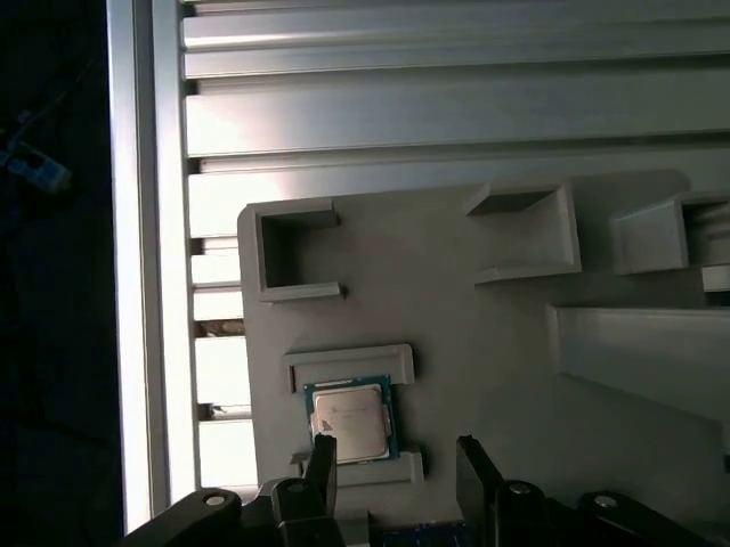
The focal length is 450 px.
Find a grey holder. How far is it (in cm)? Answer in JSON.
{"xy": [533, 215], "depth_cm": 20.0}
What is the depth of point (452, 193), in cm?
21.3
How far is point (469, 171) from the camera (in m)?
0.221
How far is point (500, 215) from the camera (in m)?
0.212
